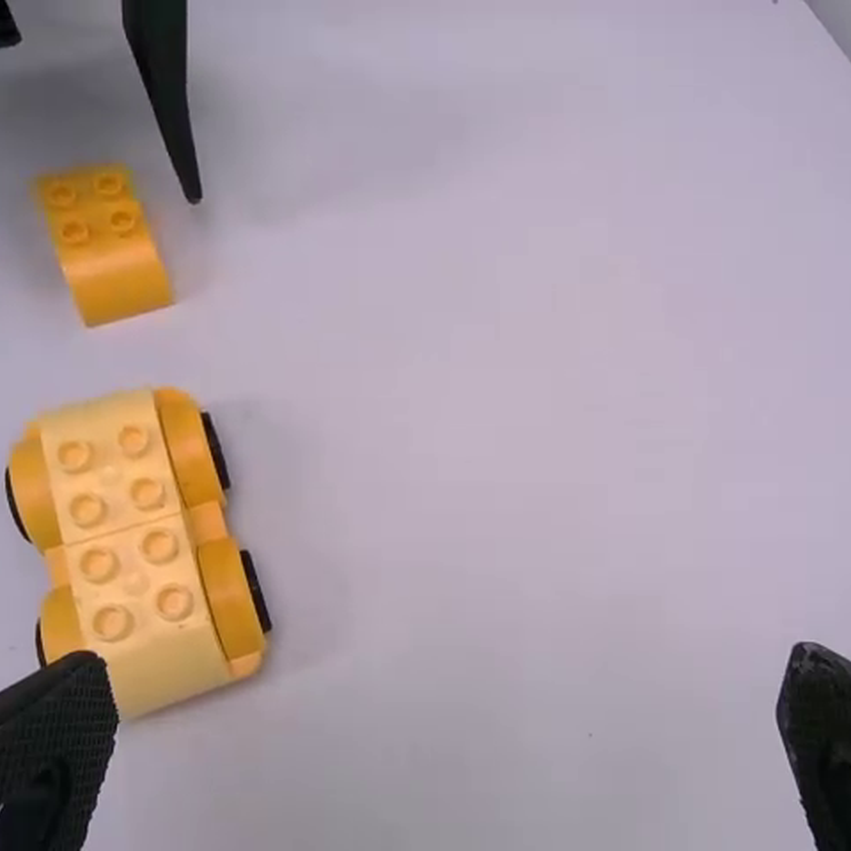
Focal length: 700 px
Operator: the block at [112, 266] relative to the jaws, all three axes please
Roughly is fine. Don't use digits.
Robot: Left: eleven centimetres; up: two centimetres; forward: seventeen centimetres
